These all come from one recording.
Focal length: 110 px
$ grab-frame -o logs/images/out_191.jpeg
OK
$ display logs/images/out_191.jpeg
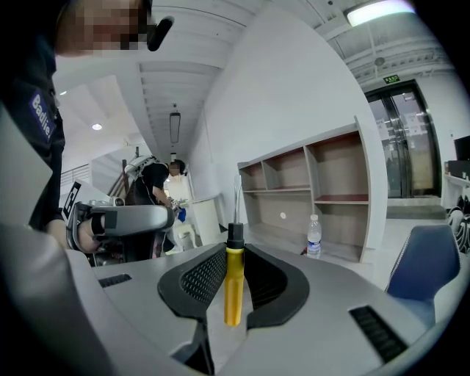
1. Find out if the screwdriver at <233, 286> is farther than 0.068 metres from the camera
Yep
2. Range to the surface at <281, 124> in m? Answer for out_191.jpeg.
0.650 metres
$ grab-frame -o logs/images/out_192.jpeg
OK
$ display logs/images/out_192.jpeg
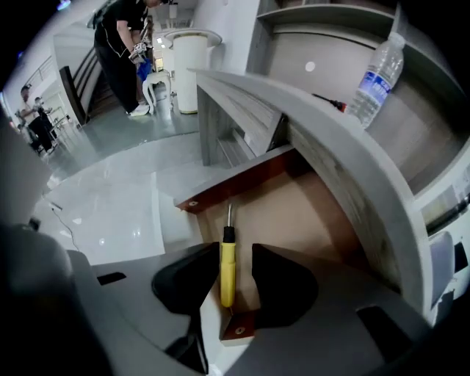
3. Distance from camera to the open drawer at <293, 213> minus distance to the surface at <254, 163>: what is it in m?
0.020 metres
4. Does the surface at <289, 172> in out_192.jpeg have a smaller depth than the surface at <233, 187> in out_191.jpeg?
Yep
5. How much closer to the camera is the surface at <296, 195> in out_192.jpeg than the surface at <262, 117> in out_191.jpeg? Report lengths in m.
0.597 metres
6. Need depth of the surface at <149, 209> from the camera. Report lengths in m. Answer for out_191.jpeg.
0.096 metres
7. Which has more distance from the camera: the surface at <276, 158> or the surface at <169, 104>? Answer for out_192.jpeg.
The surface at <169, 104>
